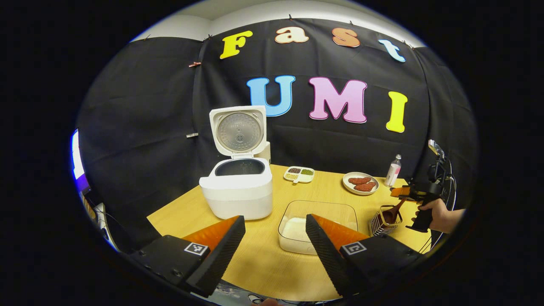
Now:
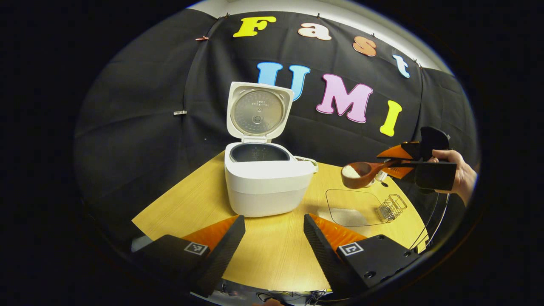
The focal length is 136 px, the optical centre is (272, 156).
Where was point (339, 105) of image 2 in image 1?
[333, 108]
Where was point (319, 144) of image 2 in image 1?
[320, 152]
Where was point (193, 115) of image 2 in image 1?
[204, 136]
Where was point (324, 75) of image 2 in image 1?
[311, 80]
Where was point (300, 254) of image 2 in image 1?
[254, 258]
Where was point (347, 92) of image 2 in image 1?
[339, 93]
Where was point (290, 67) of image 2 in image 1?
[276, 79]
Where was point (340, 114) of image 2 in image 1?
[335, 117]
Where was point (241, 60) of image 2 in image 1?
[232, 81]
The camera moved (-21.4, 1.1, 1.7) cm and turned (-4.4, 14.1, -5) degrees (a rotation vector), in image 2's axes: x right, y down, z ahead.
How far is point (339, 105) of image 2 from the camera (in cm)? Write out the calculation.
Same point in image 1: (333, 108)
Lens distortion: too large to triangulate
Depth ≈ 73.0 cm
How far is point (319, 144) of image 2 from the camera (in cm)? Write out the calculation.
Same point in image 1: (320, 152)
Lens distortion: small
Corrected for the turn = (320, 152) rotated by (4.4, -14.1, 5) degrees = (285, 145)
Parallax in x = 285 - 319 = -34 px
Pixels from centre = 285 - 272 = 13 px
Depth = (focal length × move right - pixels from centre × move ahead) / parallax = (136 × (-21.4) - 13 × 1.7) / (-34) = (-2910.4 - 22.1) / (-34) = -2932.5 / (-34) = 86.2 cm
